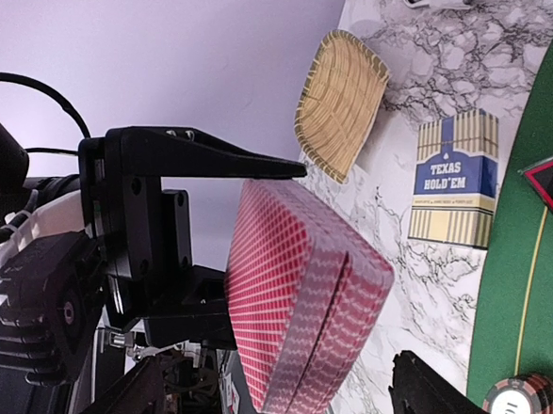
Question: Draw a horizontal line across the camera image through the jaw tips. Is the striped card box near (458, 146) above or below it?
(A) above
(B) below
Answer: A

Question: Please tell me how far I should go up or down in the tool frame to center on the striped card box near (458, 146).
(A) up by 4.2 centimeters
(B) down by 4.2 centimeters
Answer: A

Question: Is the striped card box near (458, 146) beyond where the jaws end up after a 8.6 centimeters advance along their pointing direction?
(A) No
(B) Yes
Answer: B

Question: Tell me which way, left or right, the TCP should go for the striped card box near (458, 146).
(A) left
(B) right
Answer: B

